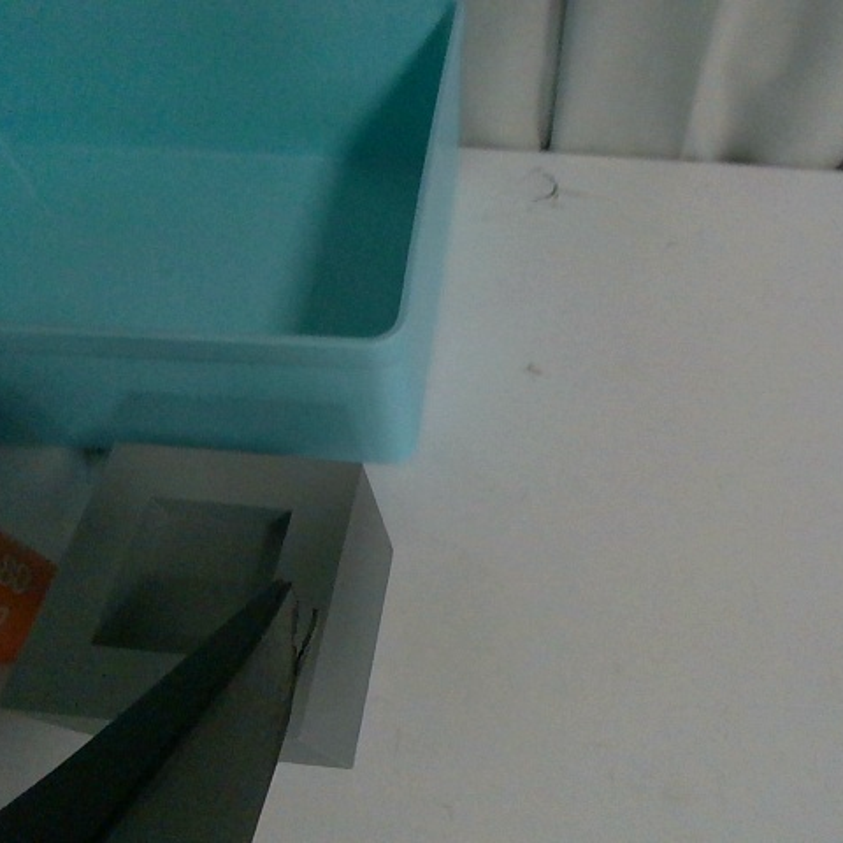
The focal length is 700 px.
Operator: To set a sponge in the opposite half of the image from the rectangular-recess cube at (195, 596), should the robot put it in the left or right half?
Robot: right
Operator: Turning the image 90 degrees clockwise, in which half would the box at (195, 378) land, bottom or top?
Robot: top
